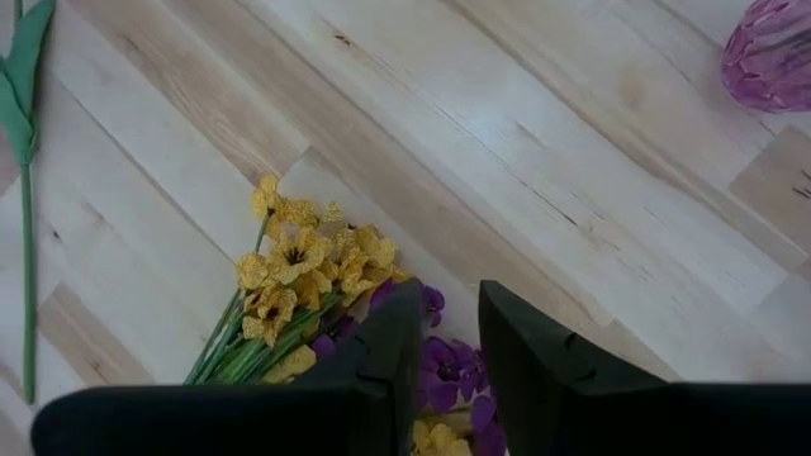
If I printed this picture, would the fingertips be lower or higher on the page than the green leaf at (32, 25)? The fingertips are lower in the picture.
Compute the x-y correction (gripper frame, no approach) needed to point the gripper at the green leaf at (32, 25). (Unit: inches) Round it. Go 11 inches left and 3 inches up.
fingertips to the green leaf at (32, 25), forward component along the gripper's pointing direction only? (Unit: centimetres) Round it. The green leaf at (32, 25): 21 centimetres.
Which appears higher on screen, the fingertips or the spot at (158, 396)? In the shot, the fingertips appear higher than the spot at (158, 396).
